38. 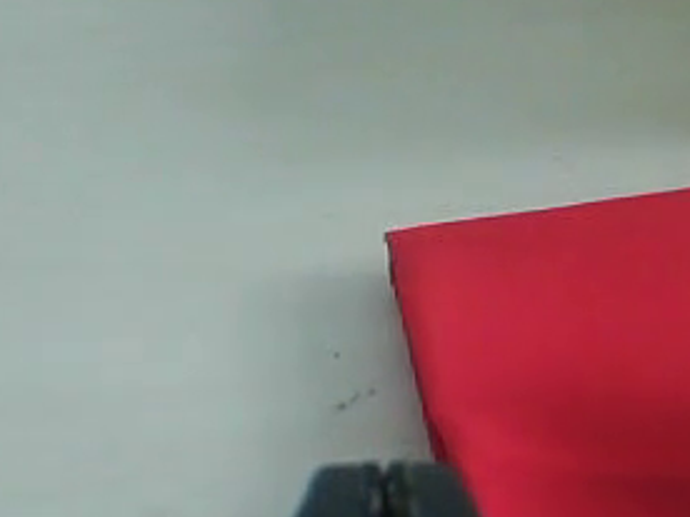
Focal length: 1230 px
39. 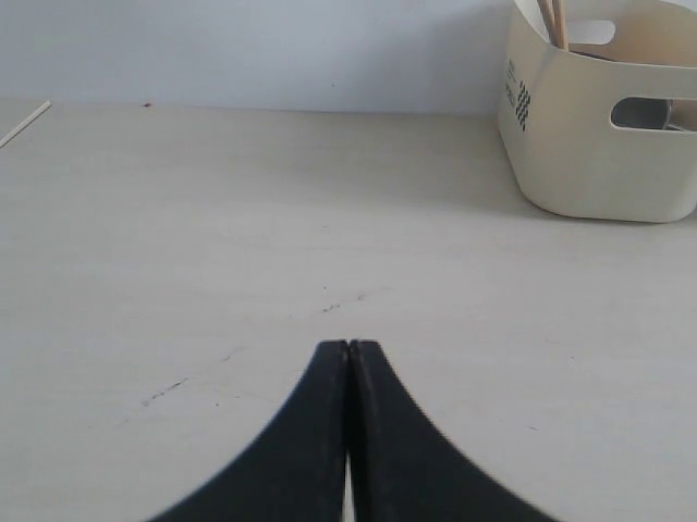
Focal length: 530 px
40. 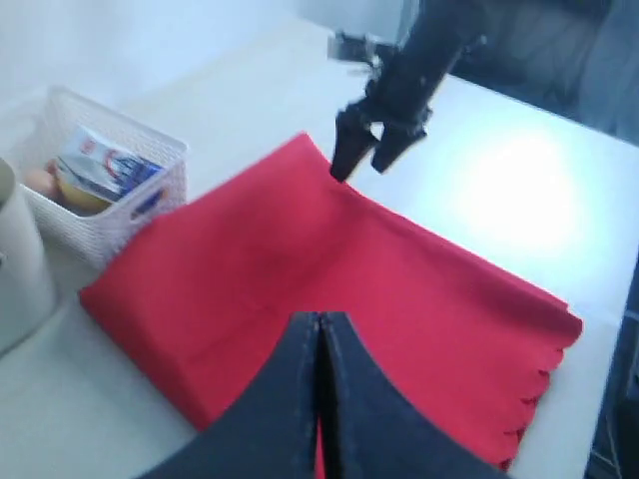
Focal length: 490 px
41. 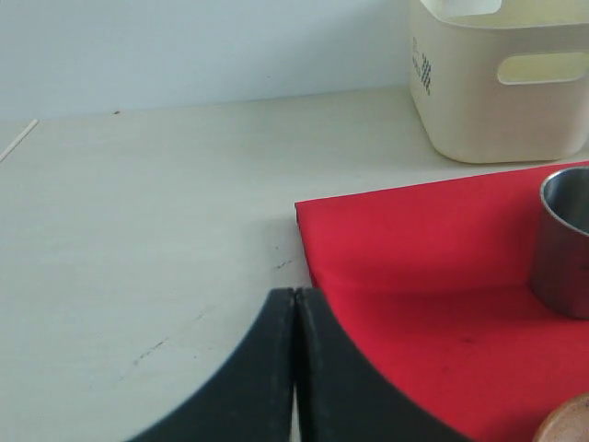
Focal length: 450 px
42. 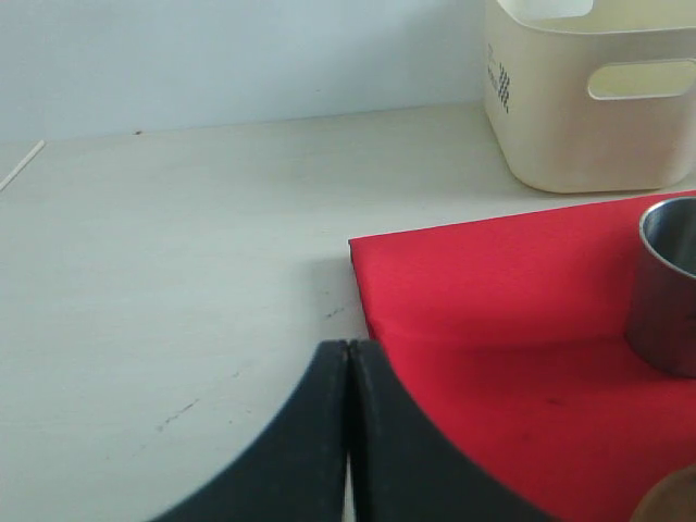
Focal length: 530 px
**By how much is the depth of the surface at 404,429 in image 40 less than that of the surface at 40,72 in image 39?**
0.565 m

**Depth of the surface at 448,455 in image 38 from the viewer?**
0.344 m

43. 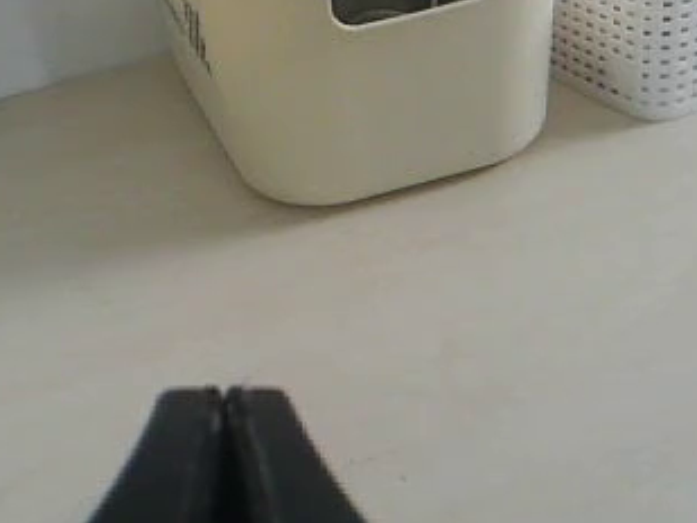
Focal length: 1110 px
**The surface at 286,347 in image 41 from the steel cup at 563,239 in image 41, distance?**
0.256 m

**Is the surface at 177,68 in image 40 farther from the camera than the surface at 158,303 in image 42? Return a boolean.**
true

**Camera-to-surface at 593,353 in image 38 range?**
0.362 m

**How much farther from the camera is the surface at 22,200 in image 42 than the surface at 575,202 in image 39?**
0.100 m

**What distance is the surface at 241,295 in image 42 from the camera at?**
0.408 m

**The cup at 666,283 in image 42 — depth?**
0.281 m

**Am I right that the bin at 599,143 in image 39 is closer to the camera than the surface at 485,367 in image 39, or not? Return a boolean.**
false

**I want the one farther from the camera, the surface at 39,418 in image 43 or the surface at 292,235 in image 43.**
the surface at 292,235 in image 43

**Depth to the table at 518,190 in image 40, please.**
0.676 m

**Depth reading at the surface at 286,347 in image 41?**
0.087 m

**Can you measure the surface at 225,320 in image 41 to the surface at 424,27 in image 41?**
0.371 m

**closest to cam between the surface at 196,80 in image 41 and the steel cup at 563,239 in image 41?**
the steel cup at 563,239 in image 41

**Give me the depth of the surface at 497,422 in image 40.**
0.428 m

